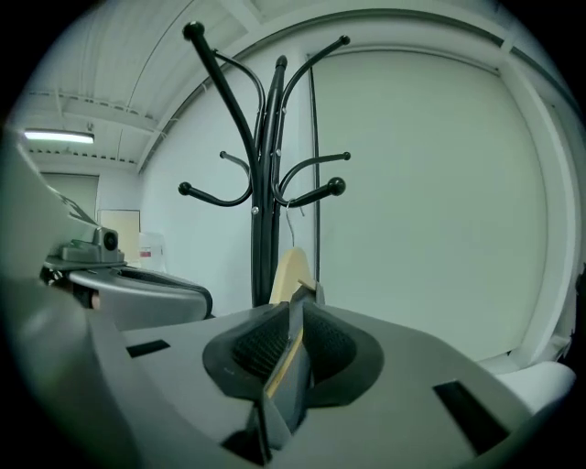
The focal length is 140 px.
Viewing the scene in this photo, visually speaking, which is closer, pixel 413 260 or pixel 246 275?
pixel 413 260

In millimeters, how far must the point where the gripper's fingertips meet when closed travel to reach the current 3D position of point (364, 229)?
549

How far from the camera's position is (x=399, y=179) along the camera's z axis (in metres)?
0.478

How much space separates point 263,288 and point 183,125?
6.108 feet

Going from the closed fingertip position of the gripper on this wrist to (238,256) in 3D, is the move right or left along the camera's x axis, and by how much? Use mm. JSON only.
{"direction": "left", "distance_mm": 268}

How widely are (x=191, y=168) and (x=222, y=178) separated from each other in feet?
1.503

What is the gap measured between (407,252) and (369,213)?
0.757ft

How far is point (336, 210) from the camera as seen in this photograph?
60.8cm

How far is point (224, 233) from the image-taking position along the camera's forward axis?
689 mm

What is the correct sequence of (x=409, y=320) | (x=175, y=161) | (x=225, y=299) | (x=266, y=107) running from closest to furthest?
(x=266, y=107) < (x=409, y=320) < (x=225, y=299) < (x=175, y=161)

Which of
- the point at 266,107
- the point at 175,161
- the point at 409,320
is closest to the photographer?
the point at 266,107

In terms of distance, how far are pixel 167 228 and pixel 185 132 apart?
0.978 meters

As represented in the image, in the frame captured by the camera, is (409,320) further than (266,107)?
Yes

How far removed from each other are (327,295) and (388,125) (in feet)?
2.875

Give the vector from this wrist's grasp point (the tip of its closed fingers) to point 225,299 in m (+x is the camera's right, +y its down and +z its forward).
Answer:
(-0.393, 0.335, 0.611)

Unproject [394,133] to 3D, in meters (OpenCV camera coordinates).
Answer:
(0.457, -0.459, 0.466)

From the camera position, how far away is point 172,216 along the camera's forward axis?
40.36 inches

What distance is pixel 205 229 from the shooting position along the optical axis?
2.514ft

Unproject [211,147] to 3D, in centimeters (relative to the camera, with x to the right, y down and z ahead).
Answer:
(-55.0, -57.0, 75.1)

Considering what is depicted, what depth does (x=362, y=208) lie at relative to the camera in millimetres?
556

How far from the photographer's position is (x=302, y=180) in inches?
23.78

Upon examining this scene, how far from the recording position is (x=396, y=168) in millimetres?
481

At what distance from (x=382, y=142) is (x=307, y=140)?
0.352 metres

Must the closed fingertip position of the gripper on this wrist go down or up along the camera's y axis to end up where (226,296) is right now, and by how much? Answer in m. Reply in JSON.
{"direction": "down", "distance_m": 0.307}

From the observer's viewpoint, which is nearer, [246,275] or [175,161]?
[246,275]

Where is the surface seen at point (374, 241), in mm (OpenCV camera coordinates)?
(338, 32, 538)

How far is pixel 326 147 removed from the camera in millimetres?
611
